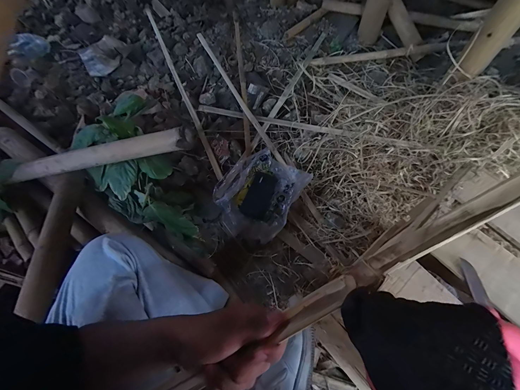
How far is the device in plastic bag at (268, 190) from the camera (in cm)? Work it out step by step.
Edge pixels: (276, 160), (232, 235)
True size ≈ 28.4 cm
Size in pixels = √((276 − 232)² + (235 − 160)²) = 87 px
Focal length ≈ 240 px
Distance from the camera = focal length × true size ÷ size in pixels = 240 × 28.4 ÷ 87 = 78.3 cm
